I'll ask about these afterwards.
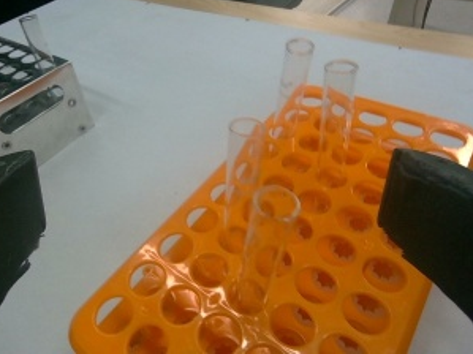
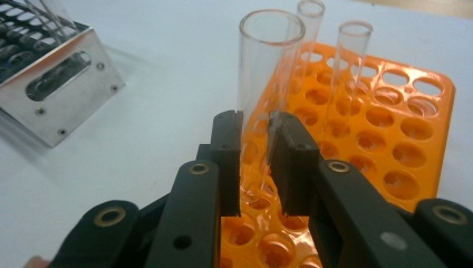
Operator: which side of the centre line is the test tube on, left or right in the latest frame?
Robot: right
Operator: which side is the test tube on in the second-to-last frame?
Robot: right
